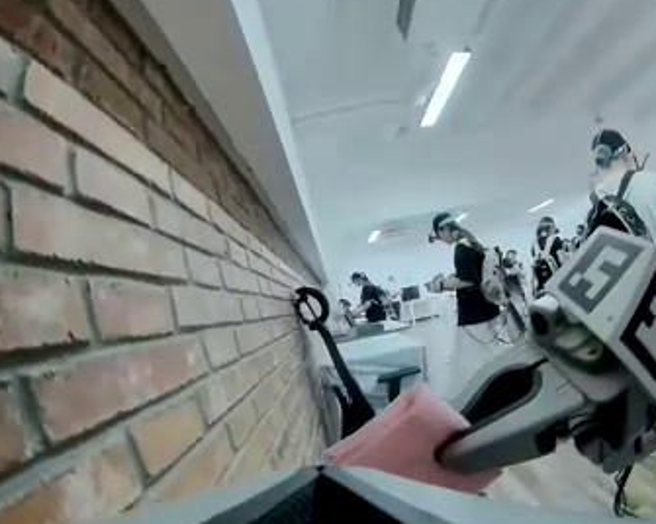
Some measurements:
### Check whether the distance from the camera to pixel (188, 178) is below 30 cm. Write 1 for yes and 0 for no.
0

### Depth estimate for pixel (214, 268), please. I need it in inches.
About 18.6 in from the camera.

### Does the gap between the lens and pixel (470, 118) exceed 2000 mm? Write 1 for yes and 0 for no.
1

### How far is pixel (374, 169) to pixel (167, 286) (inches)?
They're about 151.6 in apart.

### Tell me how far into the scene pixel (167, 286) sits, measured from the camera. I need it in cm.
31.0 cm, roughly.

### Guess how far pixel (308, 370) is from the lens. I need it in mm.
I'd say 1125 mm.

